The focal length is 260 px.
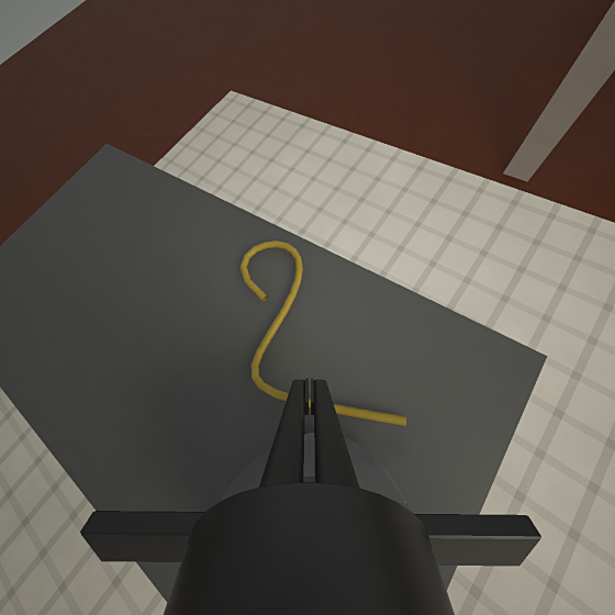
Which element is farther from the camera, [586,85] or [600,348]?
[586,85]

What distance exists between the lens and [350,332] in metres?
0.209

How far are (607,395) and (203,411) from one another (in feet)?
0.912

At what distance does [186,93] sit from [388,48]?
1.451 metres

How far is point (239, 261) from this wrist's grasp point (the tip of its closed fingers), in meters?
0.152

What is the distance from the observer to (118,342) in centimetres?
24.1

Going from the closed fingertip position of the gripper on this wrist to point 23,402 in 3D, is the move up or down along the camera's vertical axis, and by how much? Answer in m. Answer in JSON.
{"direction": "down", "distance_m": 0.044}

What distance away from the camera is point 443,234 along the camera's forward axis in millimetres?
226

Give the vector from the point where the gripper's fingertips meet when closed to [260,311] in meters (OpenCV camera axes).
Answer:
(-0.042, -0.038, 0.087)

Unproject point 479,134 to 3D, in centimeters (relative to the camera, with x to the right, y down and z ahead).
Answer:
(90.1, -90.7, 137.6)

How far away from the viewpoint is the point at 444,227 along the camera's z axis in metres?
0.228

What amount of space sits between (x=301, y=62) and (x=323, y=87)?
0.350m

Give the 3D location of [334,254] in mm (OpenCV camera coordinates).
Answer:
(24, -48, 236)

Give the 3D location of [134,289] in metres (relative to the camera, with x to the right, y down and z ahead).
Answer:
(-0.170, -0.018, 0.259)

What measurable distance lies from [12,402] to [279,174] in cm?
33.2

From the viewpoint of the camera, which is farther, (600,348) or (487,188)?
(487,188)

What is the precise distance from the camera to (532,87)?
1429mm

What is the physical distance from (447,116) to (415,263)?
68.42 inches

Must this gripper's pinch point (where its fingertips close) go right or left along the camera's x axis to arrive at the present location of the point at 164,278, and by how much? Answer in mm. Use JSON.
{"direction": "left", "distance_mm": 142}

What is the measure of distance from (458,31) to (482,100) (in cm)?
67.1

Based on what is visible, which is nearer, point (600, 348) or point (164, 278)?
point (600, 348)

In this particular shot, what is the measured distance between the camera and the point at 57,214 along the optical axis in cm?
31.6

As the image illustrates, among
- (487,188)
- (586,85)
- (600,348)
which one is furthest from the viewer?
(586,85)

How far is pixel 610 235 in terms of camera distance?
0.666 ft

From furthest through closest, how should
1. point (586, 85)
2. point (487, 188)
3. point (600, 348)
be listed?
point (586, 85), point (487, 188), point (600, 348)

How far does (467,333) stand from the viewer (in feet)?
0.639

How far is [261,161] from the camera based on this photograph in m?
0.292
